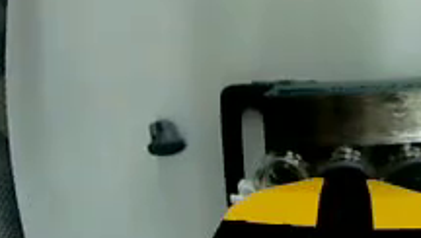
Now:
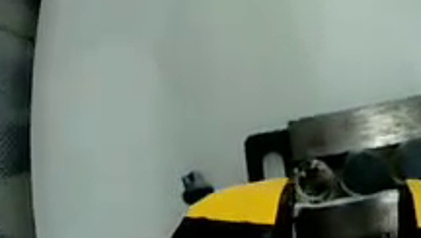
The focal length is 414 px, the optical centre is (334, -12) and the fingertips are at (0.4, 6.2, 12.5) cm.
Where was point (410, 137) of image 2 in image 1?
[415, 139]
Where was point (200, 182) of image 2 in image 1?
[171, 135]
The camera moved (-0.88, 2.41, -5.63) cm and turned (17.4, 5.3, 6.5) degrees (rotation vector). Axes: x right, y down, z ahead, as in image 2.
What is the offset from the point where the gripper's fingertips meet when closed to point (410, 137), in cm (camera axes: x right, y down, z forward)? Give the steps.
In image 1: (415, 139)
Lens distortion: large, but it has little effect on this depth
With the camera's turn undone = (415, 139) rotated by (-17.4, -5.3, -6.5) degrees = (413, 290)
Disparity in y = 290 - 137 = 153 px
Pixels from centre = 290 - (-12) = 302 px
Depth = (focal length × move down - pixels from centre × move ahead) / disparity = (414 × 2.41 - 302 × (-5.63)) / 153 = (997.74 - (-1700.26)) / 153 = 2698 / 153 = 17.6 cm
Right of the camera ≈ 3.4 cm
Down from the camera ≈ 6.7 cm
Offset = (right, down, depth) - fingertips = (3.4, 6.7, 17.6) - (0.4, 6.2, 12.5) = (3.0, 0.5, 5.1) cm
Between the fingers? no
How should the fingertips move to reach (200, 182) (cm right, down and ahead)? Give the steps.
In image 1: (171, 135)
Lens distortion: large, but it has little effect on this depth
With the camera's turn undone = (171, 135) rotated by (-17.4, -5.3, -6.5) degrees = (118, 337)
Disparity in y = 337 - 182 = 155 px
Pixels from centre = 337 - (-12) = 349 px
Depth = (focal length × move down - pixels from centre × move ahead) / disparity = (414 × 2.41 - 349 × (-5.63)) / 155 = (997.74 - (-1964.87)) / 155 = 2962.61 / 155 = 19.1 cm
Right of the camera ≈ -7.0 cm
Down from the camera ≈ 10.2 cm
Offset = (right, down, depth) - fingertips = (-7.0, 10.2, 19.1) - (0.4, 6.2, 12.5) = (-7.4, 4.0, 6.6) cm
Between the fingers? no
